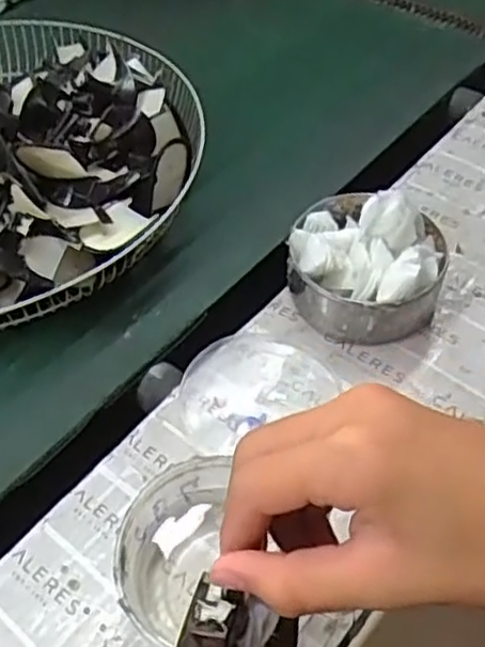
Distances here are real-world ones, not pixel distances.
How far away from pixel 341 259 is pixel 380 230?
3.7 centimetres

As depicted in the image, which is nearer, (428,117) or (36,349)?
(36,349)

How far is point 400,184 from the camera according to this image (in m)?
0.71

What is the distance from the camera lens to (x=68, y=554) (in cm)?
47.8

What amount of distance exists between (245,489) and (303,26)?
0.80 meters

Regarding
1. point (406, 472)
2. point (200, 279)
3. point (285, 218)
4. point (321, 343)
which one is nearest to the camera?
point (406, 472)

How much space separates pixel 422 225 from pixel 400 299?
9.3cm

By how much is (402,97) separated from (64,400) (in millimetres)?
537

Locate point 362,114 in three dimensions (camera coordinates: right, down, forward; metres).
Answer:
(0.134, -0.235, 0.834)

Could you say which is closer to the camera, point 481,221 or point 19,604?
point 19,604

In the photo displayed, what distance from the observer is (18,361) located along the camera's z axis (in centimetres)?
60.9

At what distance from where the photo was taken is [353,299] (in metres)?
0.56

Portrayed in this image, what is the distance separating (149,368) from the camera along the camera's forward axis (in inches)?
23.61

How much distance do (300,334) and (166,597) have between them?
0.23m

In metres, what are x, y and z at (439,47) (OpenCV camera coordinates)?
(0.241, -0.339, 0.913)

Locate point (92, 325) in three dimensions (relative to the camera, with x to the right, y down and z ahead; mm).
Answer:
(-129, 1, 628)

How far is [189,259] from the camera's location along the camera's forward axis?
66.2cm

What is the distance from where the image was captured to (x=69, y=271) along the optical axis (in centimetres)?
58.4

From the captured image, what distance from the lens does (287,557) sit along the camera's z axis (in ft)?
0.84

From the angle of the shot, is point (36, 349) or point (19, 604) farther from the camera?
point (36, 349)

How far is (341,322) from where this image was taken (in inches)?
22.23

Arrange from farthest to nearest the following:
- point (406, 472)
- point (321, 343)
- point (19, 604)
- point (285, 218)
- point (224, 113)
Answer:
point (224, 113), point (285, 218), point (321, 343), point (19, 604), point (406, 472)

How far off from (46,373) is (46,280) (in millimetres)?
86
